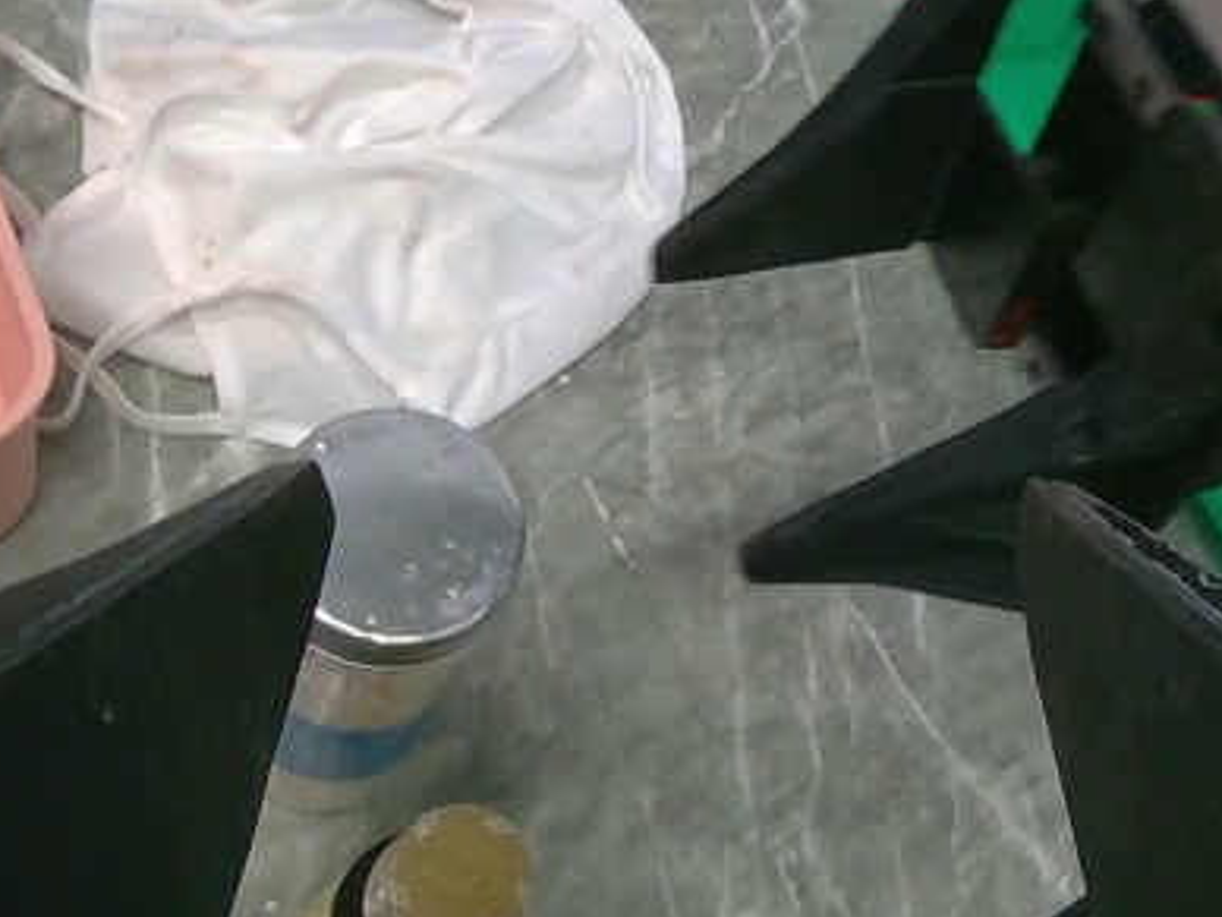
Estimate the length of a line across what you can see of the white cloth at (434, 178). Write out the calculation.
Actual size ~ 23.5 cm
Edge pixels: (83, 143), (679, 204)
Size in the image = sqrt((679 - 83)**2 + (204 - 143)**2) = 599 px
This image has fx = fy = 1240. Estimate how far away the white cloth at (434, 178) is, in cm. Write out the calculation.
Distance from the camera = focal length * actual size / size in the image = 1240 * 23.5 / 599 = 48.6 cm
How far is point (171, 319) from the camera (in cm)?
41.7
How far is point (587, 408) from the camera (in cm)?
47.8
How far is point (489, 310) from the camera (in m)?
0.471
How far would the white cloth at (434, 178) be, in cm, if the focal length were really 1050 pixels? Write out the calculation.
Distance from the camera = focal length * actual size / size in the image = 1050 * 23.5 / 599 = 41.2 cm
